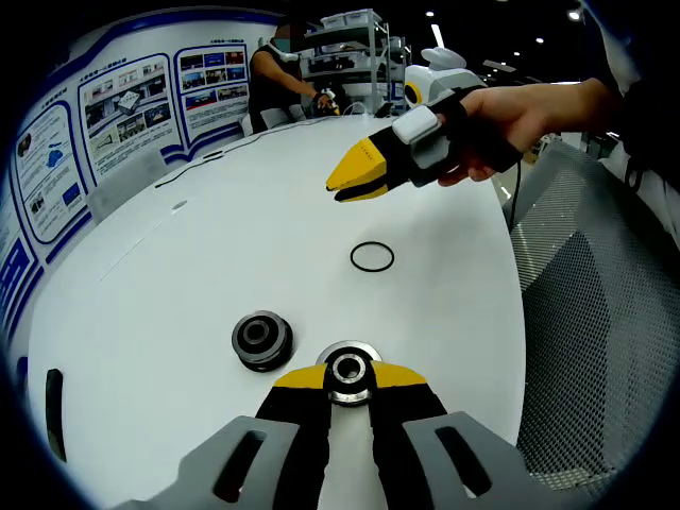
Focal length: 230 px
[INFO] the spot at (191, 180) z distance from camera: 21.3 inches
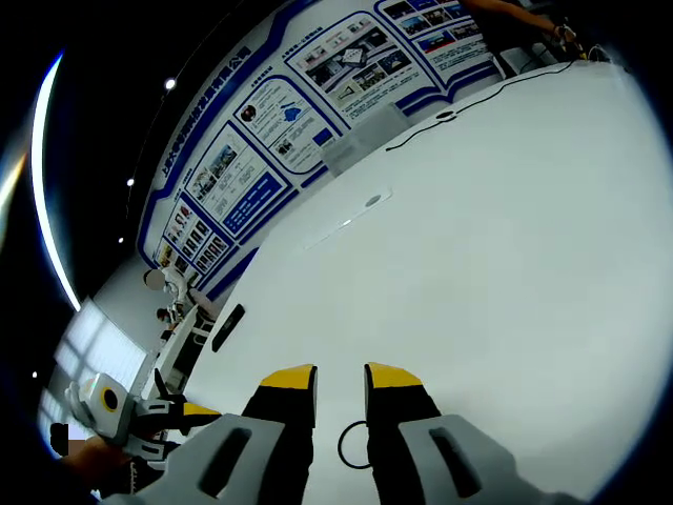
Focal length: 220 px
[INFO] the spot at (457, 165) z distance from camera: 13.2 inches
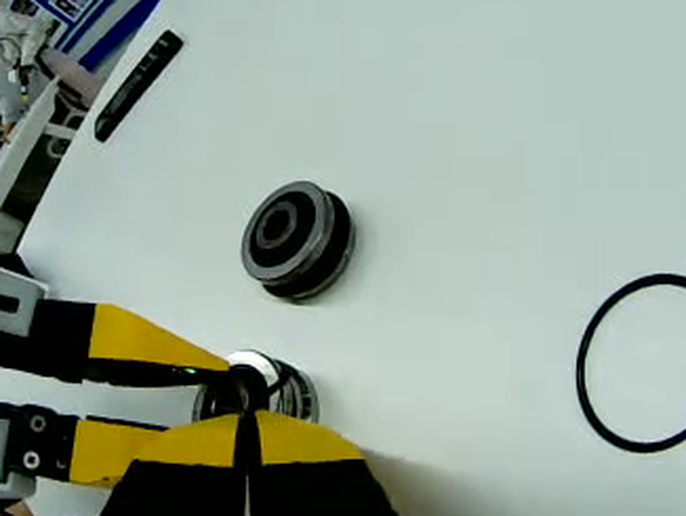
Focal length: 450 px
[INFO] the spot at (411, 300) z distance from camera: 5.6 inches
